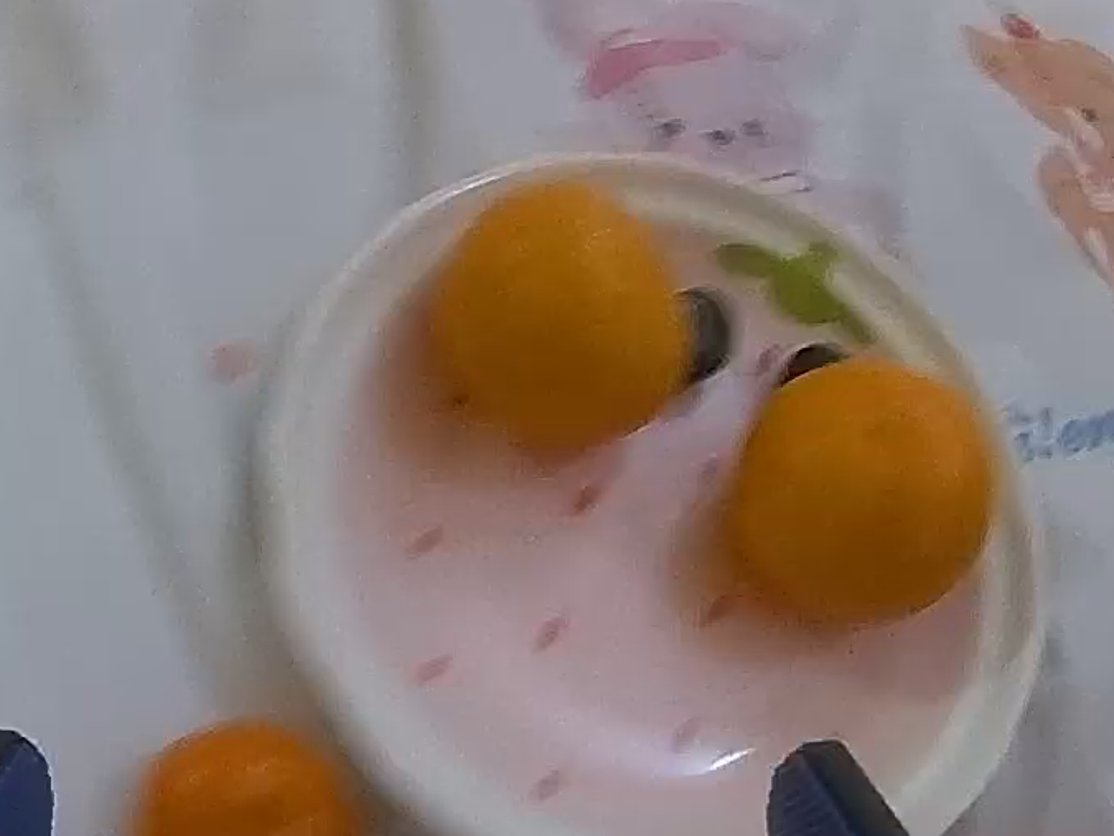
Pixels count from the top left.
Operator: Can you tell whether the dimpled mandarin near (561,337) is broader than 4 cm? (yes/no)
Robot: yes
